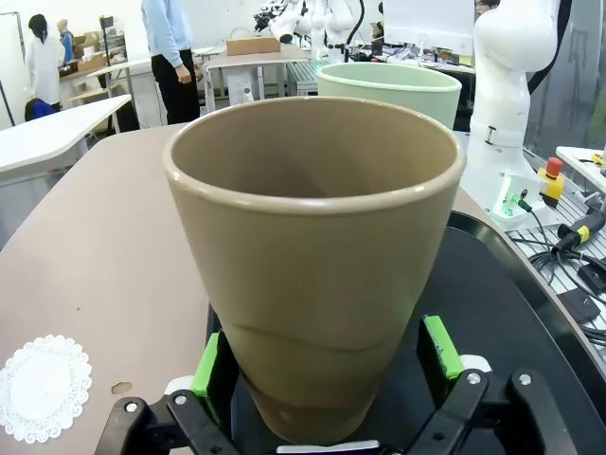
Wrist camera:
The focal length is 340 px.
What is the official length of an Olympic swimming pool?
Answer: 50 metres
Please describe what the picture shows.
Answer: A tan cup stands between the jaws of a gripper, with a pale green container behind it and white robot arms, tables and people in the background of a workspace.
Depth reading at the spot at x=404, y=318? Measure in mm. Leave out the unit.
Answer: 101
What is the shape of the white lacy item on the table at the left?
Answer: It is round with a scalloped edge.
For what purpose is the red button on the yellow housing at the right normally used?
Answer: Stopping a machine in an emergency
Say how far the laid coaster seen at x=43, y=387 is from the spot at x=480, y=346. Measure in mm. Leave out the unit.
Answer: 317
Need the farther of the laid coaster seen at x=43, y=387 and the spot at x=479, y=141 from the camera.
Answer: spot at x=479, y=141
Guess how far the spot at x=165, y=295 is from the lens. Measure in mm. Leave out the unit.
Answer: 262
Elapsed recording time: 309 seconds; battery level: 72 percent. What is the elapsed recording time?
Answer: The elapsed recording time is 309 seconds.
